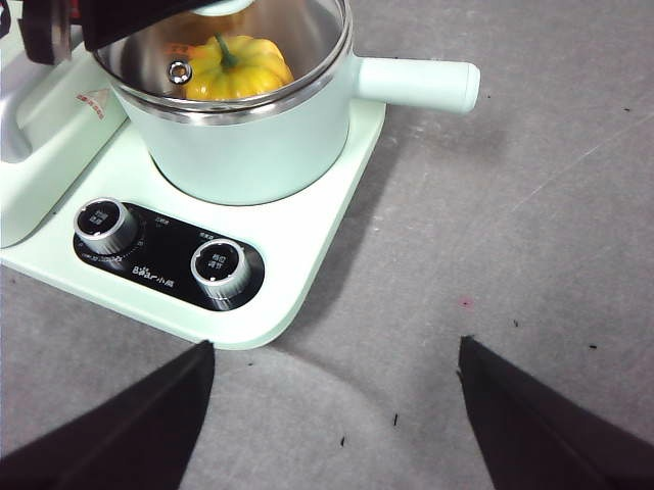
Query: What's the lateral misalignment of the green stem relative to the jaws in centimeters? A rough figure will do. Just the number. Positive means right.
Result: -7
Query: What's the tool-frame vertical offset between the gripper's line and the green stem in centimeters? A rough figure will do. Just the number. Count down as positive.
Result: -7
Query: With 10 cm more along my pointing direction, would I still be short of the green stem?
Result: yes
